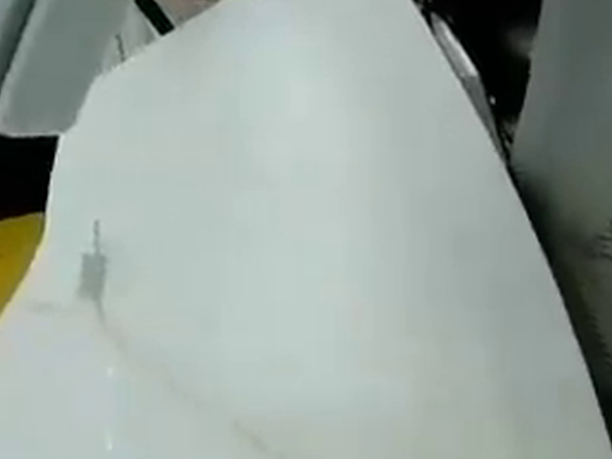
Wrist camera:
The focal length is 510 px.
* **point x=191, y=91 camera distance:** 536mm
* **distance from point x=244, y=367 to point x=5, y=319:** 336mm
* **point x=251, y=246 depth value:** 331mm
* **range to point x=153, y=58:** 686mm
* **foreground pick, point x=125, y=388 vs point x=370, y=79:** Point x=125, y=388
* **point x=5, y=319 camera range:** 457mm
